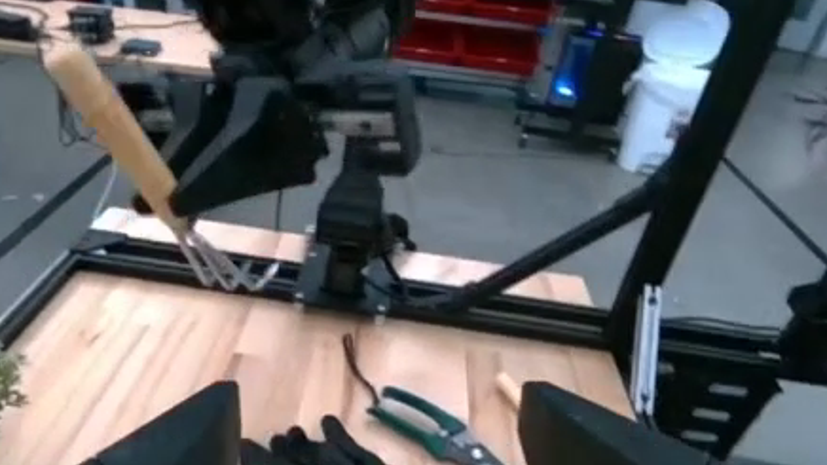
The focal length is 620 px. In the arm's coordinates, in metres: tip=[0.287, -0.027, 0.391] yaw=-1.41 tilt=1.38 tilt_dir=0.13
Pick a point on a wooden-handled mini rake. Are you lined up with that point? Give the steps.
Wooden-handled mini rake: pixel (107, 122)
Where the gripper would land if it went straight down: below the picture
Offset right in the picture: about -0.102 m
Offset up in the picture: about 0.172 m
Picture right, in the arm's axes = (cos(yaw), sin(yaw)) = (cos(-1.41), sin(-1.41)) = (0.160, -0.987)
Picture up, in the arm's axes = (-sin(yaw), cos(yaw)) = (0.987, 0.160)
Move = offset right * picture right + offset up * picture up = -0.102 * (0.160, -0.987) + 0.172 * (0.987, 0.160) = (0.153, 0.128) m
Goal = tip + move = (0.287, -0.027) + (0.153, 0.128) = (0.440, 0.101) m
Distance to move = sqrt(0.153^2 + 0.128^2) = 0.199 m
Lined up (within 0.02 m)? 0.199 >= 0.02, so no
